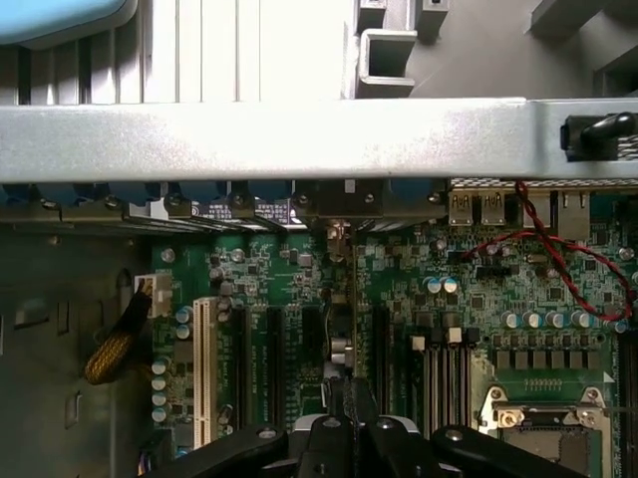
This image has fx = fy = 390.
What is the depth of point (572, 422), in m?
0.226
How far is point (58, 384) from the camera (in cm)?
16.6
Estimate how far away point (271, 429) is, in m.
0.101
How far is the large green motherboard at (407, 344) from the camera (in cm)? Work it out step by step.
Physical size ≈ 27.6 cm
Edges: (153, 331), (618, 355)
Size in pixels = √((618 - 153)² + (355 - 331)²) = 466 px
Distance = focal length × physical size / size in pixels = 390 × 27.6 / 466 = 23.1 cm
